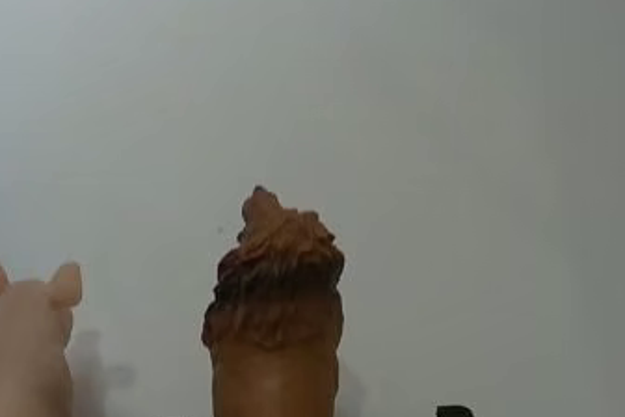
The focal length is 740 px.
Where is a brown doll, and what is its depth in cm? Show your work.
Pixel: (274, 315)
Opposite edges: (212, 386), (335, 394)
Span in the image = √((335 - 212)² + (394 - 386)²) = 123 px
True span ≈ 2.7 cm
Distance = focal length × true span / span in the image = 740 × 2.7 / 123 = 16.2 cm
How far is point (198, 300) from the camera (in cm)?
24.5
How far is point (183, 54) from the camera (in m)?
0.339
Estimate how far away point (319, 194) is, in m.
0.282
